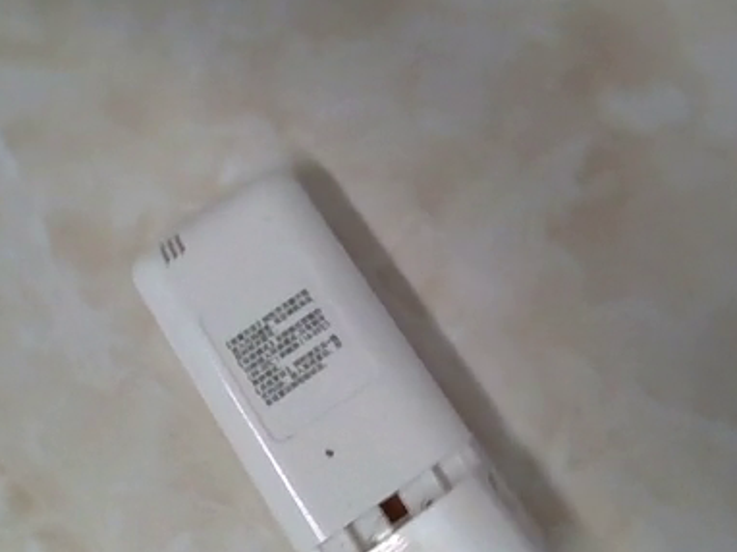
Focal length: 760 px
Let me know the depth of the spot at pixel (408, 419). Use centimeters. Round it.
Answer: The depth is 19 centimetres.
Does the photo show a small reddish-copper glint? (Y/N)
Answer: Y
